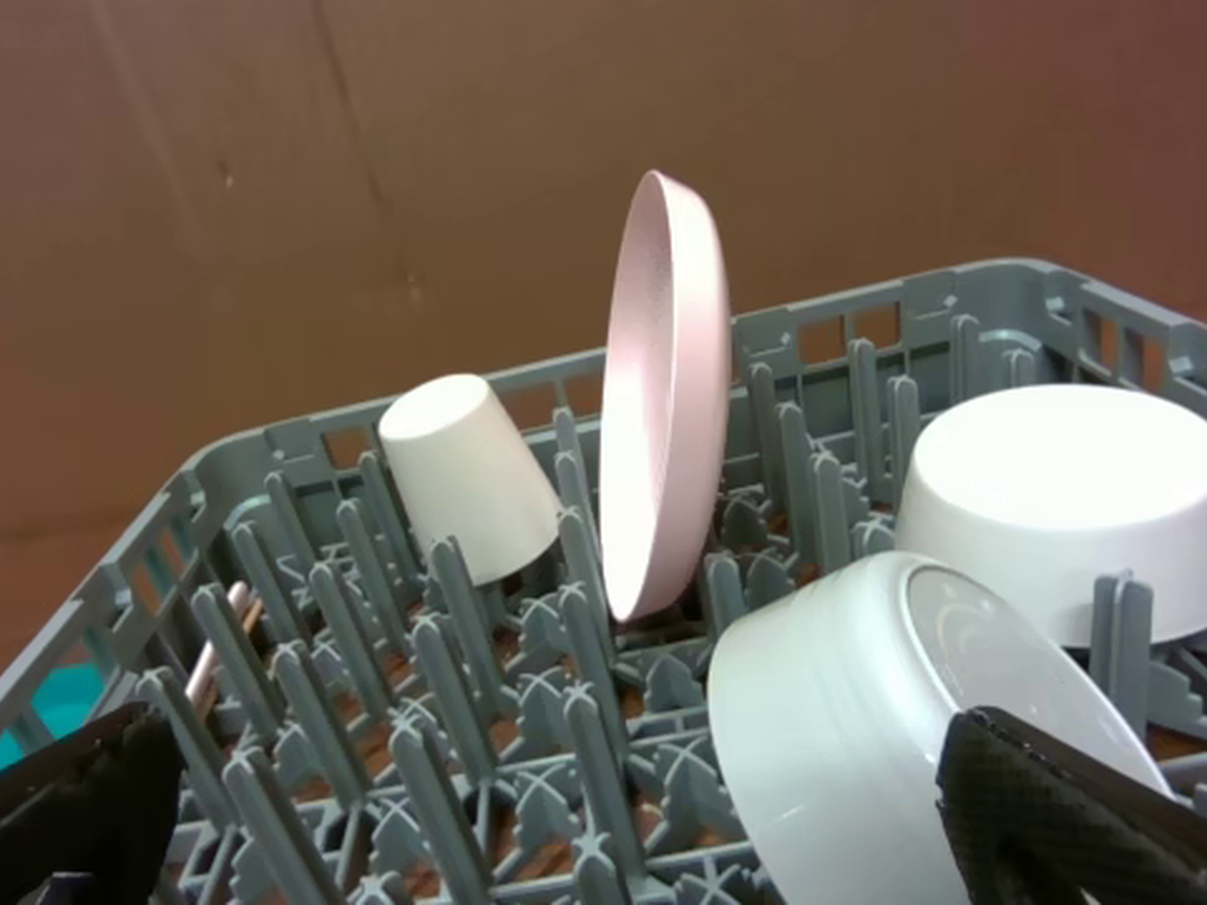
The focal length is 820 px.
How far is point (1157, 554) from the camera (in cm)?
24.9
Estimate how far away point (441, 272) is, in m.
0.59
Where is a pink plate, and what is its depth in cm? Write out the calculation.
Position in the image: (657, 561)
Edges: (648, 611), (682, 188)
Apparent size = √((682 − 648)² + (611 − 188)²) = 424 px
Real size ≈ 15.3 cm
Distance = focal length × real size / apparent size = 820 × 15.3 / 424 = 29.6 cm
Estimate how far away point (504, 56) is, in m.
0.53
